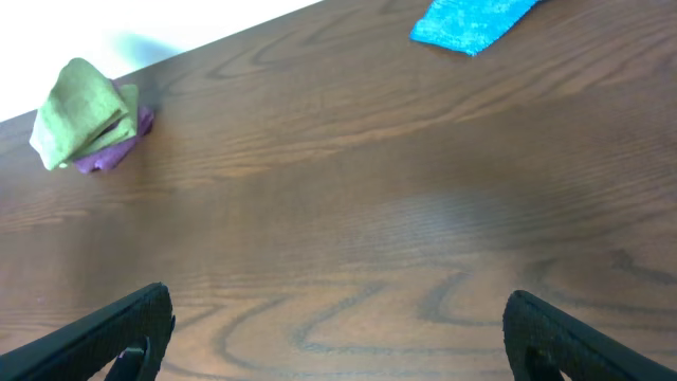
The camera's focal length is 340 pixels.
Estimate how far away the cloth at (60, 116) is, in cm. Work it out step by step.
Physical span ≈ 16.9 cm
Edge pixels: (29, 141), (108, 80)
Apparent span = √((108 - 29)² + (141 - 80)²) = 100 px
Depth = focal length × physical span / apparent span = 340 × 16.9 / 100 = 57.5 cm
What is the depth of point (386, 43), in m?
0.516
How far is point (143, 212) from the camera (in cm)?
52.4
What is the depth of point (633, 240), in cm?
29.9
